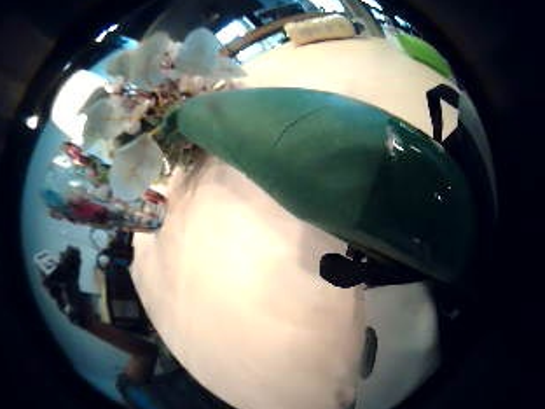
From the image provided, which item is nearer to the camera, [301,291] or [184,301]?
[301,291]

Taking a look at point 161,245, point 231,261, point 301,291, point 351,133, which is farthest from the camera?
point 161,245

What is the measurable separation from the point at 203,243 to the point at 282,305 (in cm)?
8.4

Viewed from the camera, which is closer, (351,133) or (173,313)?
(351,133)

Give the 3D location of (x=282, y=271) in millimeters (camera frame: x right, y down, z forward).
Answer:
(6, 35, 66)

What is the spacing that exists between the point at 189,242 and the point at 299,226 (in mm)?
115

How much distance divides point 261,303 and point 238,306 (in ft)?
0.062

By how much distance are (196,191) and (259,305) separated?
13.5 cm

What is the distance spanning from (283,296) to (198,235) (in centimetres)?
9.6

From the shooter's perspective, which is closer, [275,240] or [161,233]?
[275,240]

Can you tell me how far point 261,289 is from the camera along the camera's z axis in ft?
0.222

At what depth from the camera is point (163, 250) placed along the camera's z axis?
0.516ft

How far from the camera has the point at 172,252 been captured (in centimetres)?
13.8

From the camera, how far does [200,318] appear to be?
0.271 ft

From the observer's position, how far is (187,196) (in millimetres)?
152

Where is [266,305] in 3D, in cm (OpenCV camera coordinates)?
(-0.2, 5.5, 6.3)

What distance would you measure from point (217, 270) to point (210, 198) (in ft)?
0.221

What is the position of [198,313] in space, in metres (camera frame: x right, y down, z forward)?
(-0.064, 0.097, 0.086)

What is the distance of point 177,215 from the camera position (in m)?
0.156

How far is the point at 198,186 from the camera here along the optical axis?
14.4cm

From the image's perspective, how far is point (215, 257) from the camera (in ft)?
0.307

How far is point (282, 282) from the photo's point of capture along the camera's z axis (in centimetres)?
6.4

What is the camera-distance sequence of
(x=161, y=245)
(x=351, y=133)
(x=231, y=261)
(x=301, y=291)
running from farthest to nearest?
(x=161, y=245)
(x=231, y=261)
(x=301, y=291)
(x=351, y=133)
